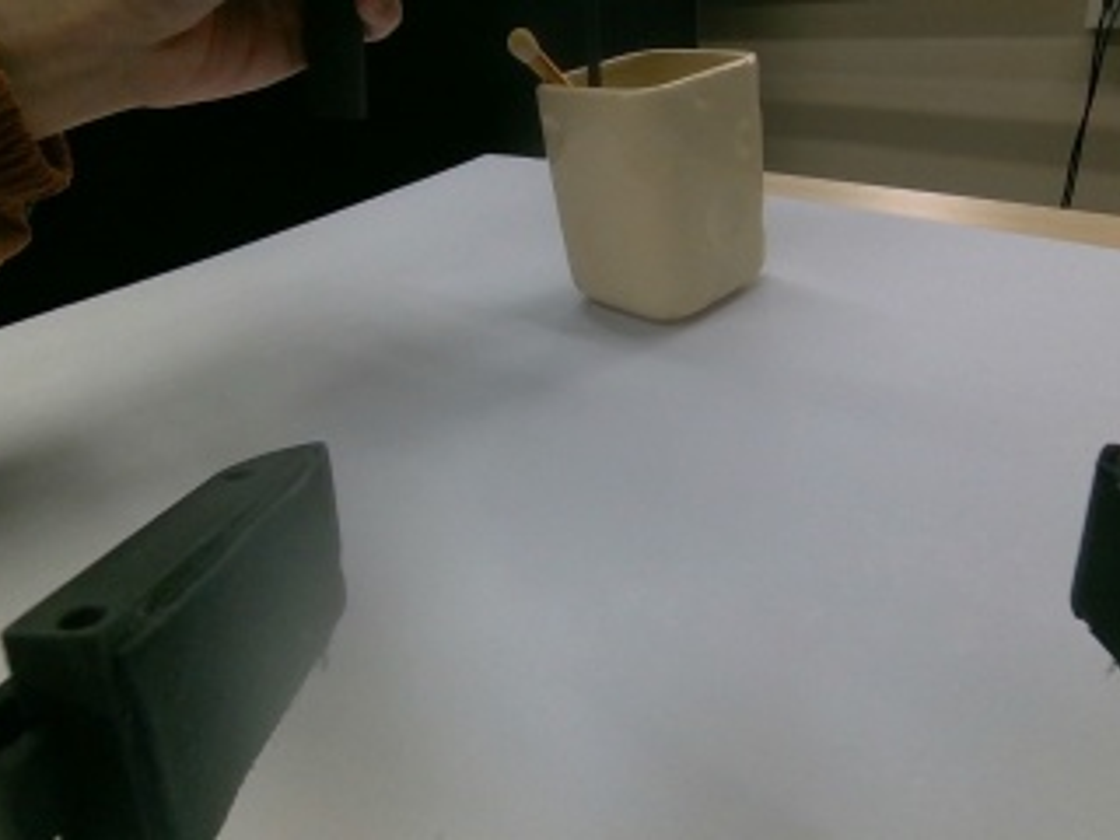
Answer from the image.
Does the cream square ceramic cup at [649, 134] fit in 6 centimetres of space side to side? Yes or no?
no

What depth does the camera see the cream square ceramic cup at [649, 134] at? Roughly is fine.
About 12 inches.

